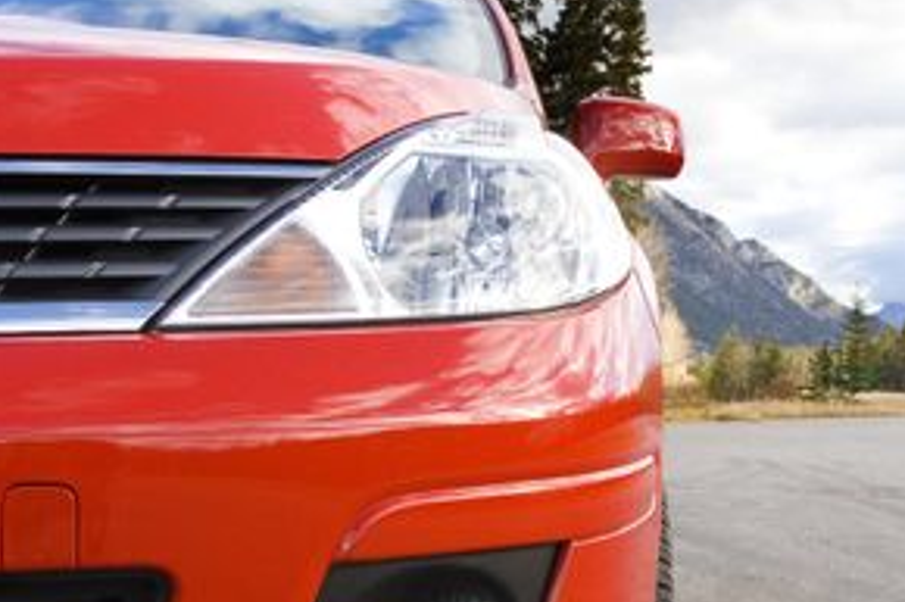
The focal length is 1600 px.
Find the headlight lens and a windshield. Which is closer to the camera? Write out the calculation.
Headlight lens: pixel (429, 235), depth ~ 166.2 cm
Windshield: pixel (210, 4), depth ~ 263.5 cm
Compare the depths: 166.2 < 263.5
Answer: headlight lens
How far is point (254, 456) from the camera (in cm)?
148.5
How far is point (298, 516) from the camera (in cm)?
149.6
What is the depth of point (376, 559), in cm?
152.3
